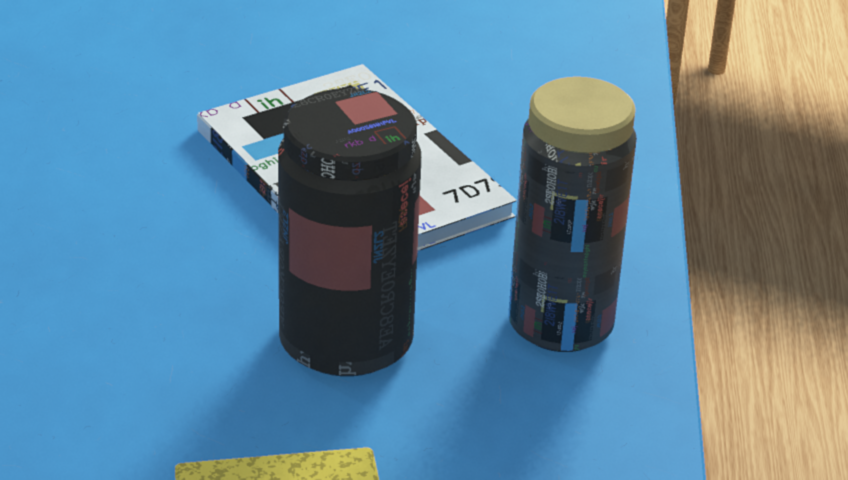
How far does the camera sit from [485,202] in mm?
1239

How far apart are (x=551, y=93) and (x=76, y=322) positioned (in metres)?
0.302

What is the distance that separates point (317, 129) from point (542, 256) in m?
0.147

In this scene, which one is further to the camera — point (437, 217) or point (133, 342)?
point (437, 217)

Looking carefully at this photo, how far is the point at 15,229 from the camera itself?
1.220 m

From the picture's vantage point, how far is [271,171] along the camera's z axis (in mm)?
1258

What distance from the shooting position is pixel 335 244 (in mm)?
1061

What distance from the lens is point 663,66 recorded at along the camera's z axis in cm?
140.3

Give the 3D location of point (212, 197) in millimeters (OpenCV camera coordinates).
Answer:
(-131, -26, 1255)

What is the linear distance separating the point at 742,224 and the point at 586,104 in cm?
180.8

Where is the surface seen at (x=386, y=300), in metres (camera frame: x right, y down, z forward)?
(-0.020, 0.033, 1.091)

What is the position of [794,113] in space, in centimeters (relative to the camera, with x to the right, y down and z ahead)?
(56.6, -19.3, 308.6)

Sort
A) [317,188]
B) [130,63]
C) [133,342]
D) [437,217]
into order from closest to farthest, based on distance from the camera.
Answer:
[317,188], [133,342], [437,217], [130,63]

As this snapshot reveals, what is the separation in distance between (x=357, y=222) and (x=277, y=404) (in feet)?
0.390

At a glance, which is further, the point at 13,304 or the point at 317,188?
the point at 13,304

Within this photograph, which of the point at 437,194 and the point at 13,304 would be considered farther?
the point at 437,194

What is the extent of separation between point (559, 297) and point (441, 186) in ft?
0.537

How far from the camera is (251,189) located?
4.146ft

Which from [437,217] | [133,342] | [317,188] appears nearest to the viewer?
[317,188]

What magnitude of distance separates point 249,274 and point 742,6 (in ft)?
7.487

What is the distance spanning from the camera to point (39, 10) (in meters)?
1.432

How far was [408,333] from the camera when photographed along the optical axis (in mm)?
1125

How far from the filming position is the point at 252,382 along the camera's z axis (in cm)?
111.4
